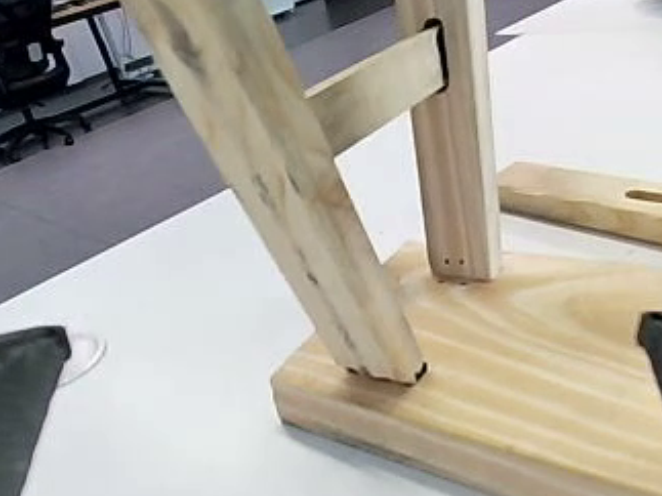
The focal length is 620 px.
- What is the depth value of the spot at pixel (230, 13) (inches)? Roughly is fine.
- 7 in
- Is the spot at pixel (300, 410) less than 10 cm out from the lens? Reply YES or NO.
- NO
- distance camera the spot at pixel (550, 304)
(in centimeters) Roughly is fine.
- 28 cm
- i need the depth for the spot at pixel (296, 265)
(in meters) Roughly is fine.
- 0.22 m
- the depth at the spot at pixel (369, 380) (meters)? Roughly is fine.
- 0.26 m
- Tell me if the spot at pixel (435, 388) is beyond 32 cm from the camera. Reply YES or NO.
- NO
